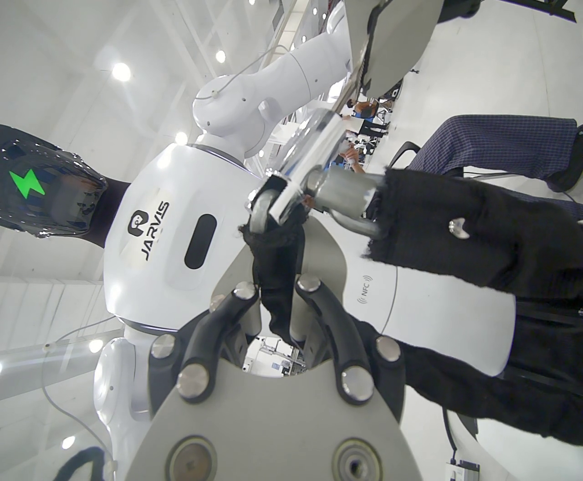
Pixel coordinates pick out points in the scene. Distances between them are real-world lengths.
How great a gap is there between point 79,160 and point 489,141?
121.9cm

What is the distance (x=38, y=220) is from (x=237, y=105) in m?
0.361

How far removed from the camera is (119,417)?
278mm

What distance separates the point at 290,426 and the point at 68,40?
418.4cm

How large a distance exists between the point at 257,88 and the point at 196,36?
482.5 cm

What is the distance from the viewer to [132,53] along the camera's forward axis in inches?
117.97

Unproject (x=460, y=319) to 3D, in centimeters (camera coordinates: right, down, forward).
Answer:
(24.5, 11.6, 28.1)

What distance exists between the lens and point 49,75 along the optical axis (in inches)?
91.30

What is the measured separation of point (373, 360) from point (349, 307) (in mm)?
241

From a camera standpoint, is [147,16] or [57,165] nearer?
[57,165]

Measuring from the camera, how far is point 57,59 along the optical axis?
2324 mm

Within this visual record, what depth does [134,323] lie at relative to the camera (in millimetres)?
296

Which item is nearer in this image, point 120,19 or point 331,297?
point 331,297

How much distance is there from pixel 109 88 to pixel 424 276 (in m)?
4.274

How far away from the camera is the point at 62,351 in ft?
10.381

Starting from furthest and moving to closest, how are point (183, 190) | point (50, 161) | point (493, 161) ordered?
point (493, 161) > point (50, 161) > point (183, 190)

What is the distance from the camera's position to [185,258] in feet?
0.869

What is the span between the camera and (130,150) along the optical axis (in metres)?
3.461

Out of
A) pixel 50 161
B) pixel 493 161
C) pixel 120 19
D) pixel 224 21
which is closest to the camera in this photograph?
pixel 50 161

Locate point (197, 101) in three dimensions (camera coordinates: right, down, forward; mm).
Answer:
(-145, -233, 376)

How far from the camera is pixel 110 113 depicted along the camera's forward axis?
3.051 metres

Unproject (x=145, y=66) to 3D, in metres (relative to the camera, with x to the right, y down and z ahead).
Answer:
(-2.072, -2.591, 3.199)

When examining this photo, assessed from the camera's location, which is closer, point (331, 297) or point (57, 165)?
point (331, 297)
